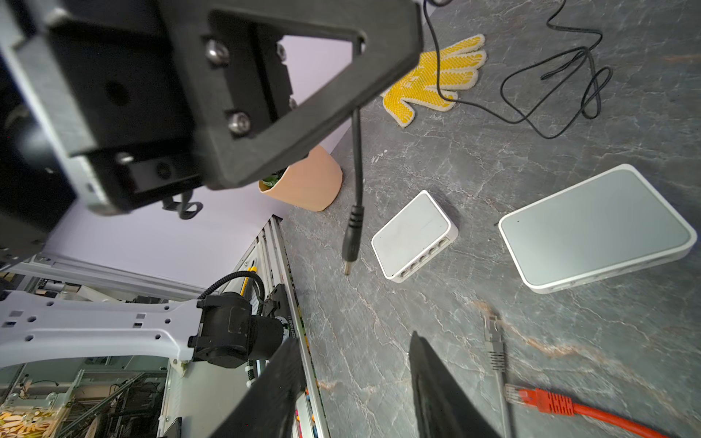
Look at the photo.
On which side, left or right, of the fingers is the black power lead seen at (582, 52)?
right
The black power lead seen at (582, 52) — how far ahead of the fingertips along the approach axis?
roughly 10.0 in
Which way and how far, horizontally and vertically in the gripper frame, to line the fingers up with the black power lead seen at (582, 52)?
right 10.2 in / up 4.4 in
